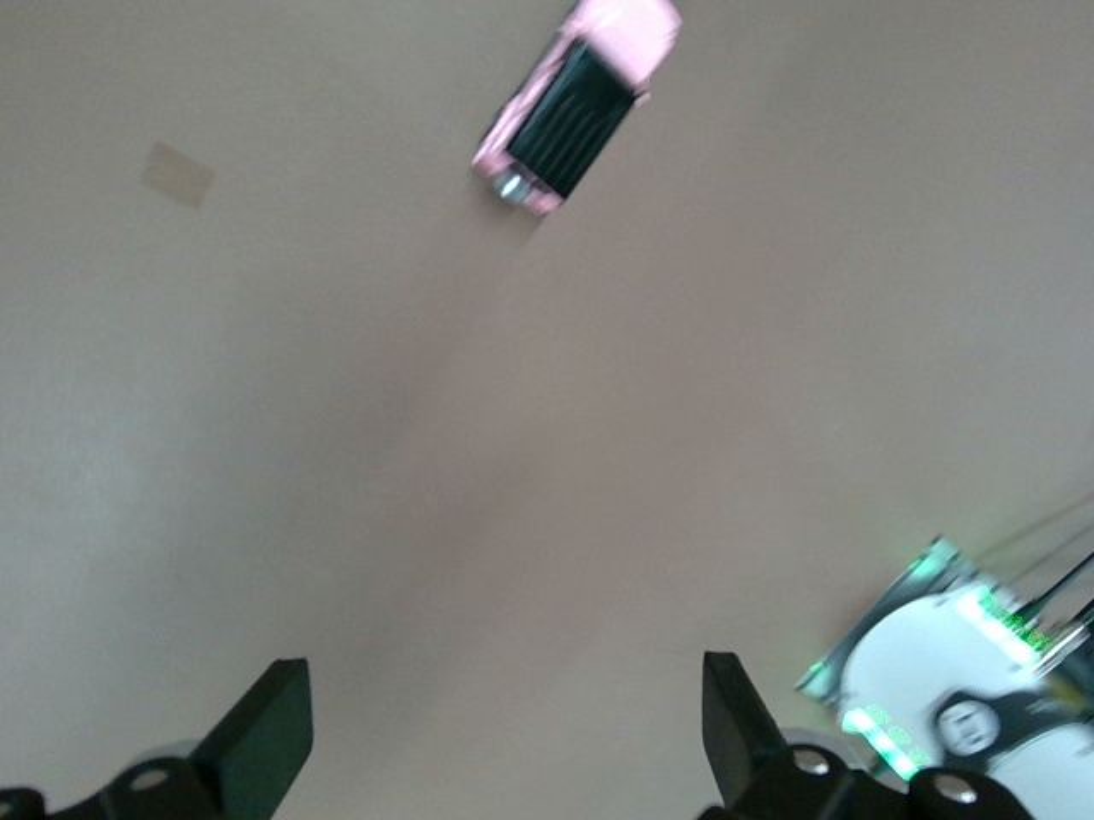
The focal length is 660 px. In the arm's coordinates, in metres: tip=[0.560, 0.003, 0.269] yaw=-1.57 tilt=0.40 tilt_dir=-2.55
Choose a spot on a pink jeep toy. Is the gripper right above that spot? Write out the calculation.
Pink jeep toy: at (541, 144)
Where the gripper would land: (429, 342)
Error right in the picture ≈ 0.067 m
Error up in the picture ≈ 0.113 m
Picture right, in the arm's axes = (cos(yaw), sin(yaw)) = (cos(-1.57), sin(-1.57)) = (0.001, -1.000)
Picture up, in the arm's axes = (-sin(yaw), cos(yaw)) = (1.000, 0.001)
Move = error right × picture right + error up × picture up = 0.067 × (0.001, -1.000) + 0.113 × (1.000, 0.001) = (0.113, -0.067) m
Target = tip + move = (0.560, 0.003) + (0.113, -0.067) = (0.673, -0.064) m
Length of the move = √(0.113² + (-0.067)²) = 0.131 m
Lined up (within 0.02 m)? 0.131 ≥ 0.02, so no
